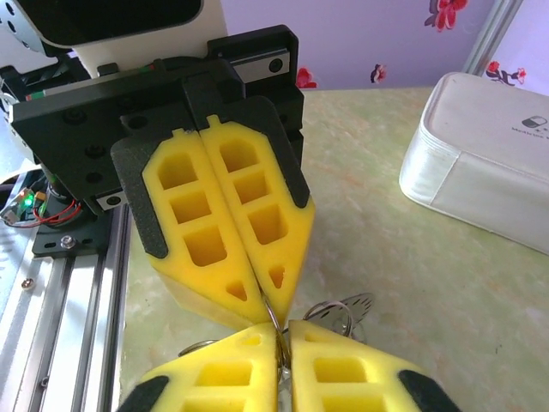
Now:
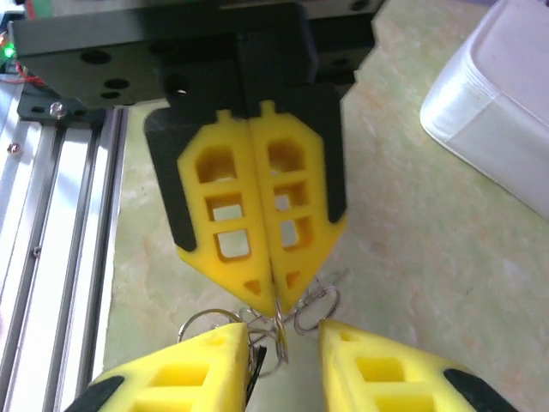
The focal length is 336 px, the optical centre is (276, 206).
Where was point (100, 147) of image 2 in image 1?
[106, 268]
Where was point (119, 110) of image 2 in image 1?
[122, 231]
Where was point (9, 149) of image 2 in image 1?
[23, 285]
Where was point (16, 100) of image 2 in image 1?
[32, 241]
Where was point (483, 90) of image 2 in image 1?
[445, 152]
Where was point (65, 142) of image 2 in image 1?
[74, 270]
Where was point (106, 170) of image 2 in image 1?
[112, 290]
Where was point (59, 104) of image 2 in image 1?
[68, 237]
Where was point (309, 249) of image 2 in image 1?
moved
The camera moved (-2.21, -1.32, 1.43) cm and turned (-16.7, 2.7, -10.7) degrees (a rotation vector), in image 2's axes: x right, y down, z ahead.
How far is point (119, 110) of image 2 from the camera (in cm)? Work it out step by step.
Same point in image 1: (122, 231)
Lens distortion: small
With the camera's turn undone = (122, 231) rotated by (16.7, -2.7, 10.7) degrees = (104, 99)
Parallax in x = 104 - 119 = -15 px
Pixels from centre = 104 - 276 = -172 px
Depth = (focal length × move right - pixels from centre × move ahead) / parallax = (336 × (-2.21) - (-172) × 1.43) / (-15) = (-742.56 - (-245.96)) / (-15) = -496.6 / (-15) = 33.1 cm
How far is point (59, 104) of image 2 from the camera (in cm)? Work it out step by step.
Same point in image 1: (68, 237)
Lens distortion: small
With the camera's turn undone = (68, 237) rotated by (16.7, -2.7, 10.7) degrees = (45, 94)
Parallax in x = 45 - 59 = -14 px
Pixels from centre = 45 - 276 = -231 px
Depth = (focal length × move right - pixels from centre × move ahead) / parallax = (336 × (-2.21) - (-231) × 1.43) / (-14) = (-742.56 - (-330.33)) / (-14) = -412.23 / (-14) = 29.4 cm
